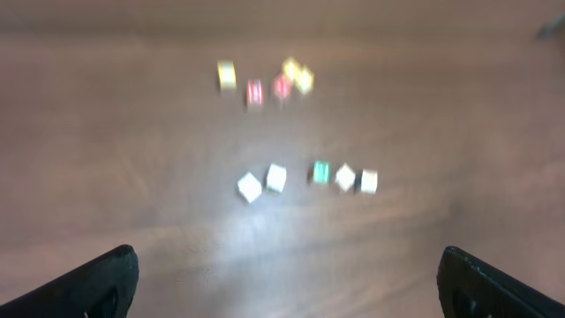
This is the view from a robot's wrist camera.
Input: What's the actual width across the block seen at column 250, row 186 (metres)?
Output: 0.041m.
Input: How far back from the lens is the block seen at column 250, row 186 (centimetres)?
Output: 48.3cm.
